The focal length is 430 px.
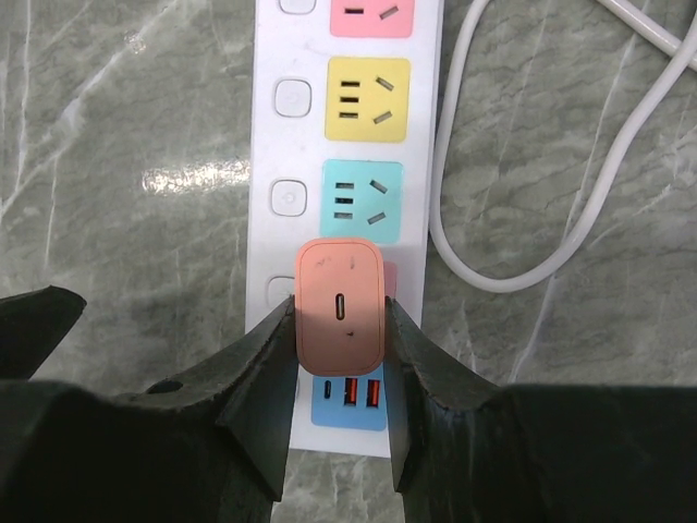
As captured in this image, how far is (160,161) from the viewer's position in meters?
0.22

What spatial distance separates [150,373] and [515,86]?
236 millimetres

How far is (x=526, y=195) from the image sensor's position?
8.03 inches

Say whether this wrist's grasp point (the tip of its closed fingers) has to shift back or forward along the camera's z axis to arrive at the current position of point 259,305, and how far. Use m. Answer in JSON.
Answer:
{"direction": "forward", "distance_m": 0.040}

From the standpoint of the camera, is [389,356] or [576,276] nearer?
[389,356]

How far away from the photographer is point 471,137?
0.667 feet

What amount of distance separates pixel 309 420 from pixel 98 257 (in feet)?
0.46

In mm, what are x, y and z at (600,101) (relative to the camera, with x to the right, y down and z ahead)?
(113, -73, 197)

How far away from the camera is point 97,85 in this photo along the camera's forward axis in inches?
8.51

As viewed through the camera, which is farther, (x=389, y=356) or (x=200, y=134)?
(x=200, y=134)

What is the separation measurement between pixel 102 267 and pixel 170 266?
0.125ft

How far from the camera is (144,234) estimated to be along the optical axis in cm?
22.2

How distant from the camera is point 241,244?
0.22 m

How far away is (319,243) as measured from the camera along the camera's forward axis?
131 millimetres

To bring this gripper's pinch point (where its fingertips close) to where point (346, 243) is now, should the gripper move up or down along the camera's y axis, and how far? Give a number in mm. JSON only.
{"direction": "up", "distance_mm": 23}

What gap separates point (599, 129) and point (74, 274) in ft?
0.90

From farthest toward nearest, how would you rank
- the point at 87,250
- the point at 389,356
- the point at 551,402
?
1. the point at 87,250
2. the point at 389,356
3. the point at 551,402

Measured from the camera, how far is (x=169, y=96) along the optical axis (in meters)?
0.21

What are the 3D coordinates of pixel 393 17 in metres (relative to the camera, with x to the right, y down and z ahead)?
(0.015, -0.097, 0.172)

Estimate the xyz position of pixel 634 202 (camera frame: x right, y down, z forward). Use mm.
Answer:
(131, -27, 200)

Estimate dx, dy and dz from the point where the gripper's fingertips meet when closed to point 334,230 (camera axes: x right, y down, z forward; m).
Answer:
(-0.004, -0.031, 0.034)

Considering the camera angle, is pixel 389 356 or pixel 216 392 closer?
pixel 216 392

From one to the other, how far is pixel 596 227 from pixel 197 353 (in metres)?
0.21

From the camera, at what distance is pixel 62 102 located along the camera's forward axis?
0.718ft

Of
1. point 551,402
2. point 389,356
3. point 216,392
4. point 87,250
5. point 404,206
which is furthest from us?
point 87,250

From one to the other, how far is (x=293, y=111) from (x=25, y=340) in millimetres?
131

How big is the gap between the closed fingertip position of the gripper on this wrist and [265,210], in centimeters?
6.3
